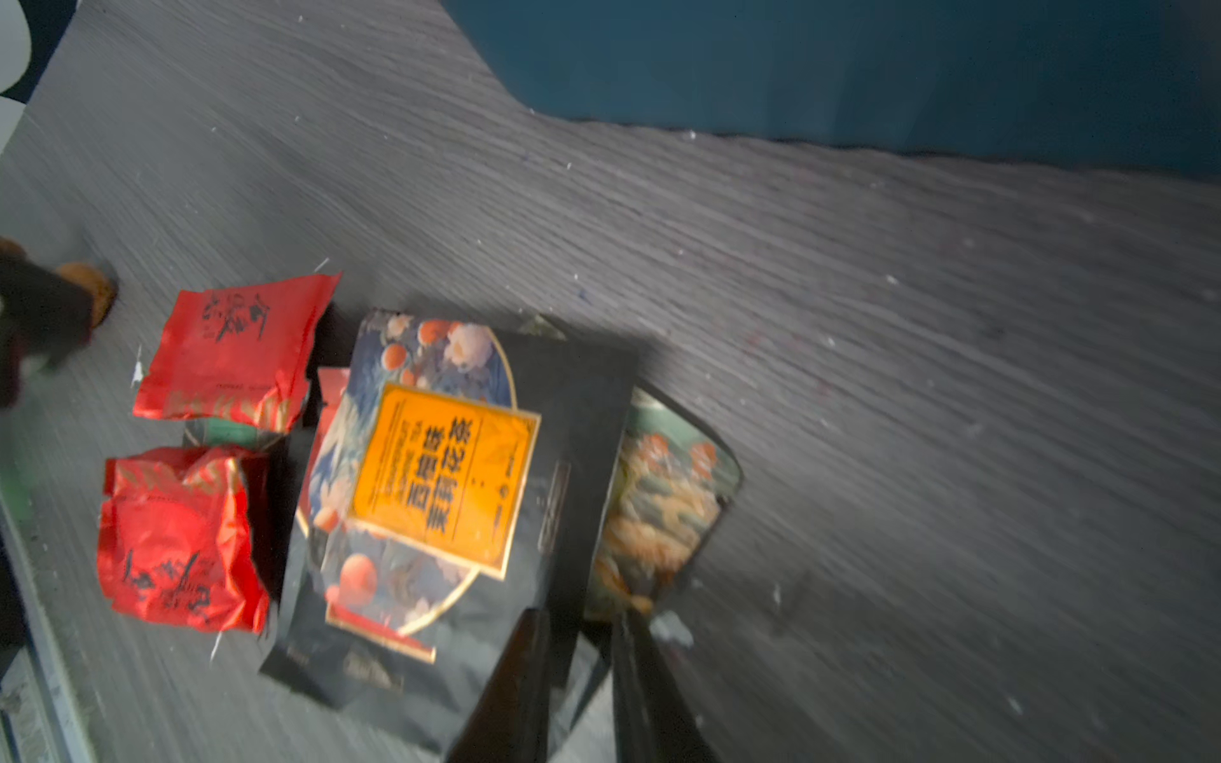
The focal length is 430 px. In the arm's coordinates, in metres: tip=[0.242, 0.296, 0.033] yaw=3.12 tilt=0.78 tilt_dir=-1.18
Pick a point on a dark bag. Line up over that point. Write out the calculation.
Dark bag: at (449, 475)
Going straight down, the gripper lands at: (596, 627)
Error right in the picture ≈ -0.035 m
Error up in the picture ≈ 0.031 m
Picture right, in the arm's axes = (cos(yaw), sin(yaw)) = (cos(3.12), sin(3.12)) = (-1.000, 0.022)
Picture up, in the arm's axes = (-sin(yaw), cos(yaw)) = (-0.022, -1.000)
Move = error right × picture right + error up × picture up = -0.035 × (-1.000, 0.022) + 0.031 × (-0.022, -1.000) = (0.034, -0.032) m
Goal = tip + move = (0.242, 0.296) + (0.034, -0.032) = (0.276, 0.264) m
Distance to move = √(0.034² + (-0.032)²) = 0.047 m
Lined up before the move (within 0.02 m)? 0.047 ≥ 0.02, so no
